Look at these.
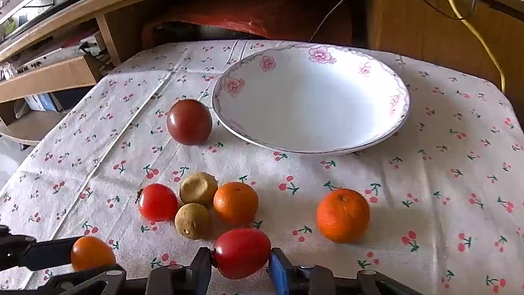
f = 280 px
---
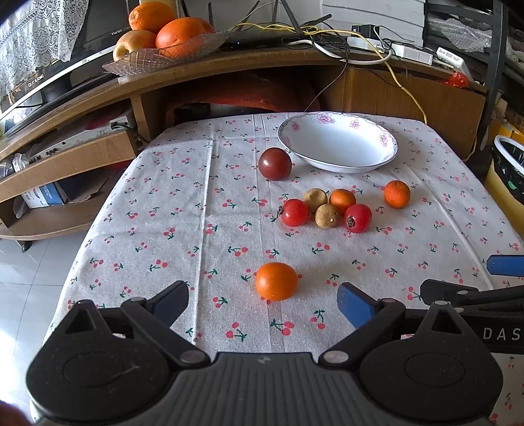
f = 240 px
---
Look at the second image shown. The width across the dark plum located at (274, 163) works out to 4.3 cm.
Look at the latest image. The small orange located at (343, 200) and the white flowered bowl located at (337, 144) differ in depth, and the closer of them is the small orange.
